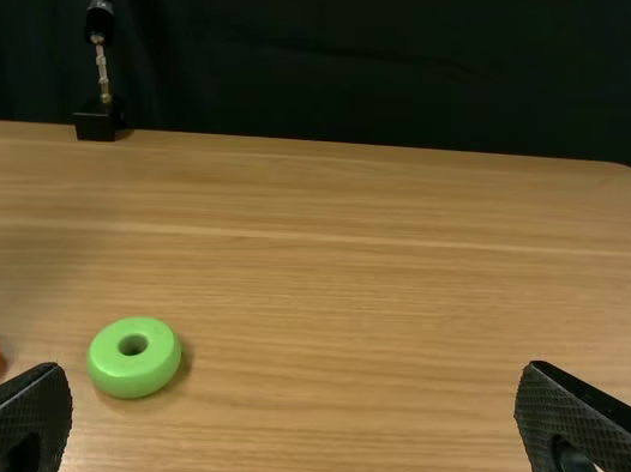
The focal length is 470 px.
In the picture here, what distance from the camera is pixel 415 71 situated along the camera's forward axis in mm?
662

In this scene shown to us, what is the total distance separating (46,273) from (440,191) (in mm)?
398

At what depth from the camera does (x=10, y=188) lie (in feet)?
1.44

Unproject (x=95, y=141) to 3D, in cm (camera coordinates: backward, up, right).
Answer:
(-54.7, 11.5, -26.8)

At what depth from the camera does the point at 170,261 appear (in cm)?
37.1

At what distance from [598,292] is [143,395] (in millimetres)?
360

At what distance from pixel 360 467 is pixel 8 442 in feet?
0.68

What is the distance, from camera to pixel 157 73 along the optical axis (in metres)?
0.66

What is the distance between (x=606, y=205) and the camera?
53.8 centimetres

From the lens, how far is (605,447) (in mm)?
72

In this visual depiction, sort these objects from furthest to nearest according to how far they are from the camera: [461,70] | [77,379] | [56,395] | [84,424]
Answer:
[461,70], [77,379], [84,424], [56,395]

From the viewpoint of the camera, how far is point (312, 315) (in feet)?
1.11

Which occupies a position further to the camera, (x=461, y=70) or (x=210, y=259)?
(x=461, y=70)

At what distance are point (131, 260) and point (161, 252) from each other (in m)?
0.03

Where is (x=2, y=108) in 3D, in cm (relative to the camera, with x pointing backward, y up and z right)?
(-65.7, 19.0, -46.5)

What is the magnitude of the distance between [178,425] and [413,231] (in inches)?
10.96

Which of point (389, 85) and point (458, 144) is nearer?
point (389, 85)

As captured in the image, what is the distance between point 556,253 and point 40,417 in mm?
452

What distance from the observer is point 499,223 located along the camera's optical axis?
18.83 inches

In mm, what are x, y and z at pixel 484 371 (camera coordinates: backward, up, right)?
(-311, -88, 109)

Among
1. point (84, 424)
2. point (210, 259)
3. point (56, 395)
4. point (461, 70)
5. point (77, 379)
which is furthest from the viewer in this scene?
point (461, 70)

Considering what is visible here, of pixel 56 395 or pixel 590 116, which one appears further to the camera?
pixel 590 116

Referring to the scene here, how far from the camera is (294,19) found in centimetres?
62.4
